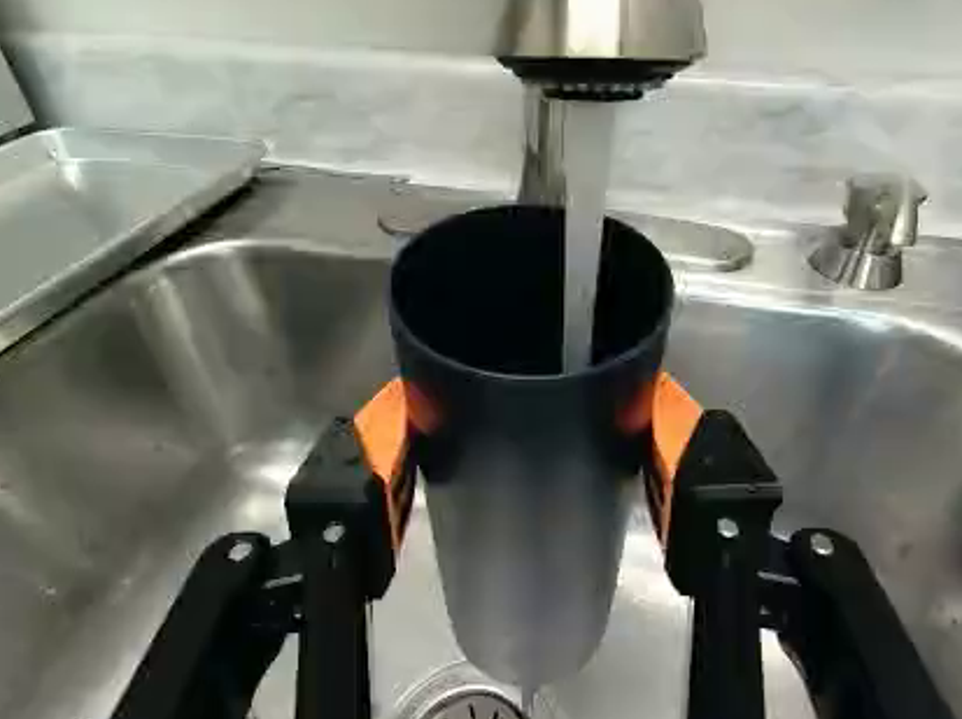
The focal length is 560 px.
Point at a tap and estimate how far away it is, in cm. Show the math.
Pixel: (858, 257)
Edges: (848, 285), (891, 176)
Size in pixels = √((891 − 848)² + (285 − 176)²) = 117 px
Real size ≈ 6.7 cm
Depth = focal length × real size ÷ size in pixels = 560 × 6.7 ÷ 117 = 32.1 cm
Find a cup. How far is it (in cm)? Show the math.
Pixel: (469, 294)
Edges: (470, 659), (545, 207)
Size in pixels = √((545 − 470)² + (659 − 207)²) = 458 px
Real size ≈ 16.0 cm
Depth = focal length × real size ÷ size in pixels = 560 × 16.0 ÷ 458 = 19.6 cm
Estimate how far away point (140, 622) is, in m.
0.370
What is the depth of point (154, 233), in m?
0.363
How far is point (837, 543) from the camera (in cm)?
12.1
